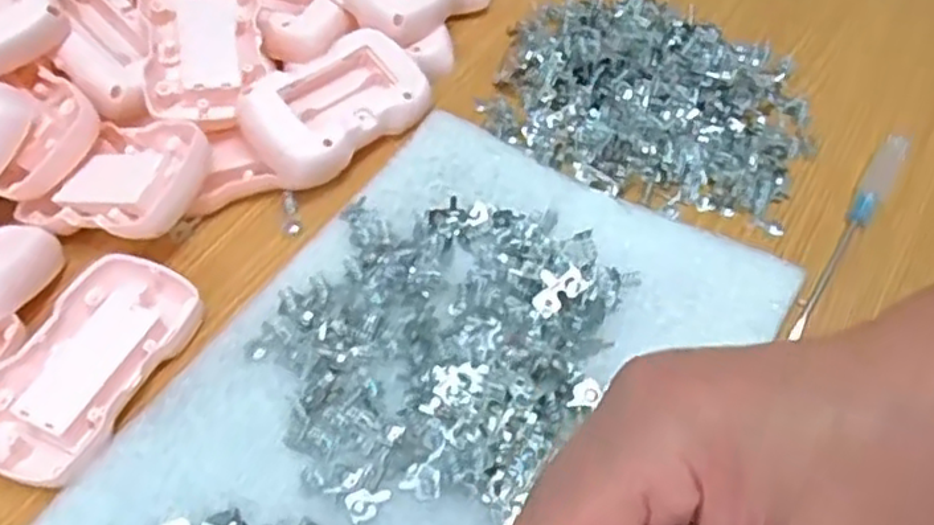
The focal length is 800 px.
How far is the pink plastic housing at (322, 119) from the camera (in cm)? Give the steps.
Edge pixels: (256, 157), (409, 55)
True size ≈ 8.7 cm
Apparent size = sqrt((409 - 256)^2 + (157 - 55)^2) = 184 px
Depth = focal length * true size / apparent size = 800 * 8.7 / 184 = 37.8 cm
